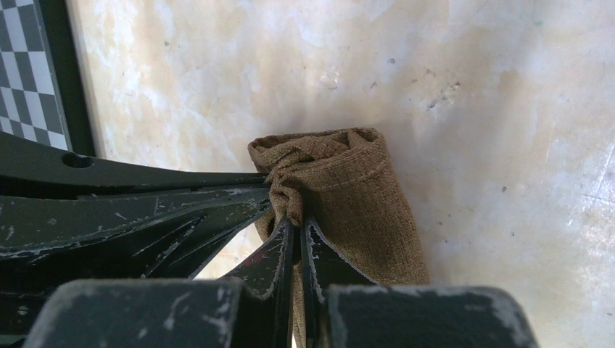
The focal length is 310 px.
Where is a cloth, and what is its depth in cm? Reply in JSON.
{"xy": [331, 177], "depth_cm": 12.3}
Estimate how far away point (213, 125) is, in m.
0.20
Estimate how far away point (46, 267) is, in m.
0.10
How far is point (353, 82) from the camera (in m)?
0.14
